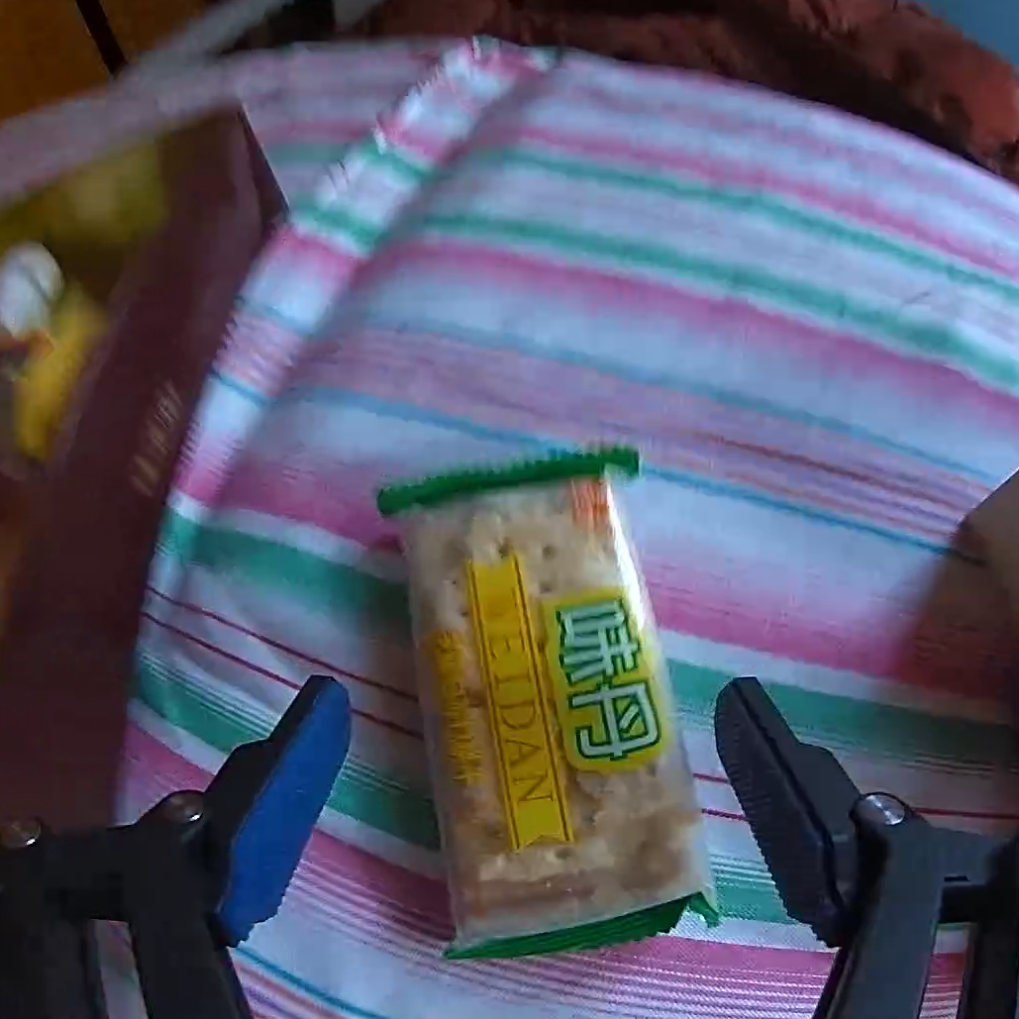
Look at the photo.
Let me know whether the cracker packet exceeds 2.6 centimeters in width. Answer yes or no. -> yes
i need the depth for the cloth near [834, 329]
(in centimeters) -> 17.5
